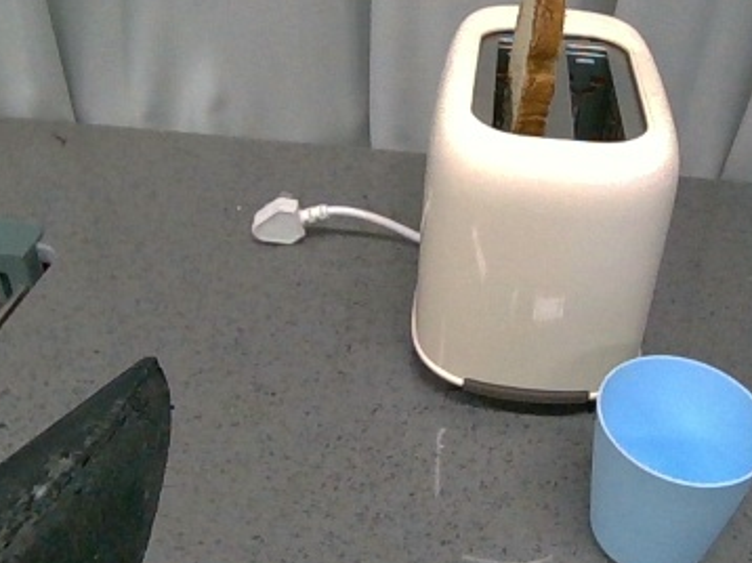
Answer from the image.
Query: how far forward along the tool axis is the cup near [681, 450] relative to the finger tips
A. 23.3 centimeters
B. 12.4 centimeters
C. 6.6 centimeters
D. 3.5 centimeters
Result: A
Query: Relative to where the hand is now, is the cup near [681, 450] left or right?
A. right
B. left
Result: A
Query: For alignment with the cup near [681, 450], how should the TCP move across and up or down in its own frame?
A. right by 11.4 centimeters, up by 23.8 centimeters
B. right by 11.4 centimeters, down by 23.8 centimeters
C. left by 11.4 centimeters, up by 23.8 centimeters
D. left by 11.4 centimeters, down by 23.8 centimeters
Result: B
